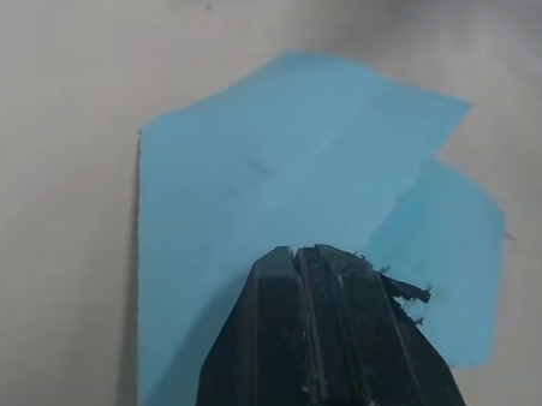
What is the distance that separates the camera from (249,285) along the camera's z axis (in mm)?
79

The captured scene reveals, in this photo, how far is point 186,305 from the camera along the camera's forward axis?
0.10m

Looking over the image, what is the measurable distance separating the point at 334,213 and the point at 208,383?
63 mm

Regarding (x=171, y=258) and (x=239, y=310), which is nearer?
(x=239, y=310)

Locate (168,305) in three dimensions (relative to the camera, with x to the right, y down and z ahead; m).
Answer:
(-0.021, 0.021, 0.096)

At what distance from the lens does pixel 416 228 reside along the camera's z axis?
12.7cm

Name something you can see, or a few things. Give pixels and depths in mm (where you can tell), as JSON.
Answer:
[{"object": "folded blue paper", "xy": [256, 186], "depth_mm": 120}, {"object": "beige table", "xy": [3, 77]}]

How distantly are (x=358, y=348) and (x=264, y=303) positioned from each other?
0.01 m

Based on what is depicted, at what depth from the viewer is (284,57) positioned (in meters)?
0.19

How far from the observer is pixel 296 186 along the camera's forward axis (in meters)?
0.12

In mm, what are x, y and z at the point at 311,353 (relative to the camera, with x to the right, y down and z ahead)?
(5, 19, 60)

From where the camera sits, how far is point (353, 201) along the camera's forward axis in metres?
0.12

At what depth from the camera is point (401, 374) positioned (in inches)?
2.35

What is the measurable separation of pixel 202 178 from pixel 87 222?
0.04 metres

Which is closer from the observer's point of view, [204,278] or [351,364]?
[351,364]

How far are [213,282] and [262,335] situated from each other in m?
0.04

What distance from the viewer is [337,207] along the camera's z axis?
0.12 metres
